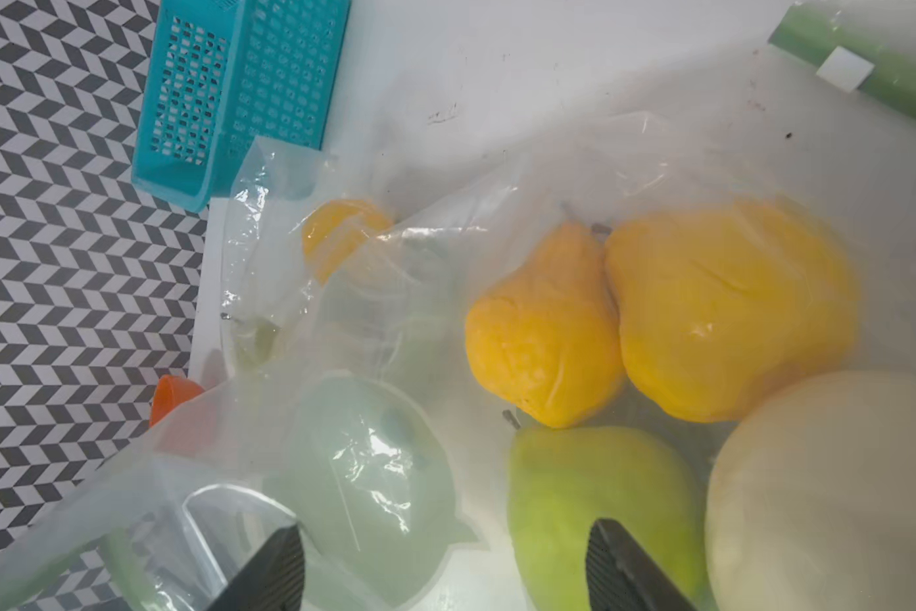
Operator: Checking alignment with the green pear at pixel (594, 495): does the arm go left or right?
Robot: Right
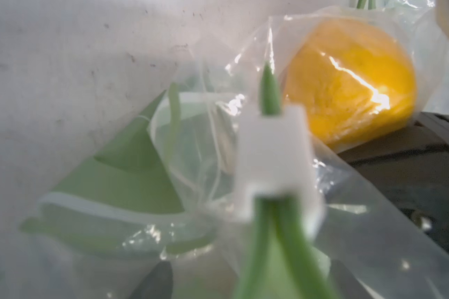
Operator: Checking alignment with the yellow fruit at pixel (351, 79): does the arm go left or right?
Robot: Right
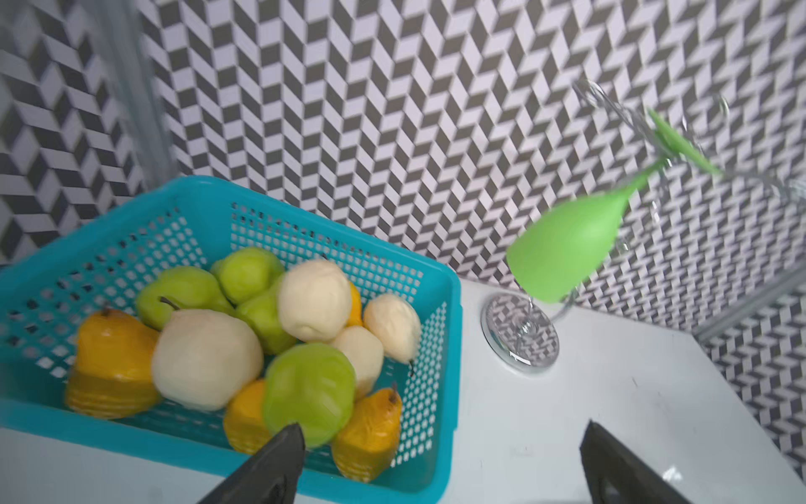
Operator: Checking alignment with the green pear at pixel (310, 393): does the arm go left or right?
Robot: Left
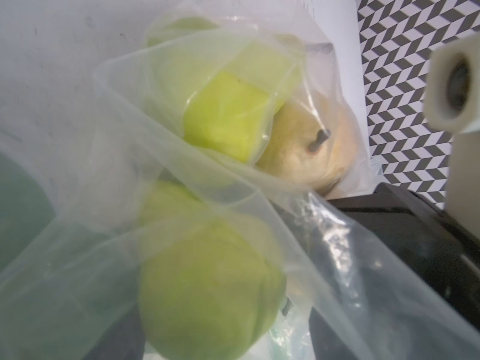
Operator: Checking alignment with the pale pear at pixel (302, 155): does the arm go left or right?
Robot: Right
